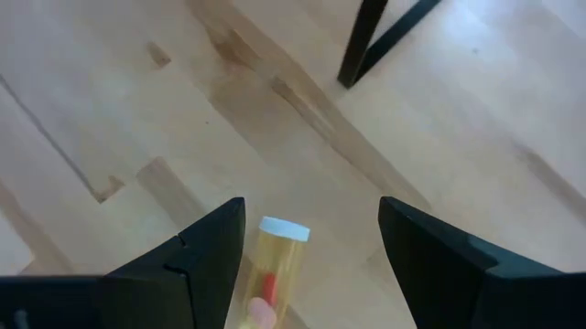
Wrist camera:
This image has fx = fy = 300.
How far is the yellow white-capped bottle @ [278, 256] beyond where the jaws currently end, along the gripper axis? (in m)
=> approximately 0.041 meters
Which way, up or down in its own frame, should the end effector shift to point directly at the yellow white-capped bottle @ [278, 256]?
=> down
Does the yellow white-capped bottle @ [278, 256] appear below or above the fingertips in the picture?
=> below
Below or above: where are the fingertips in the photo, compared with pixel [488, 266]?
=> above
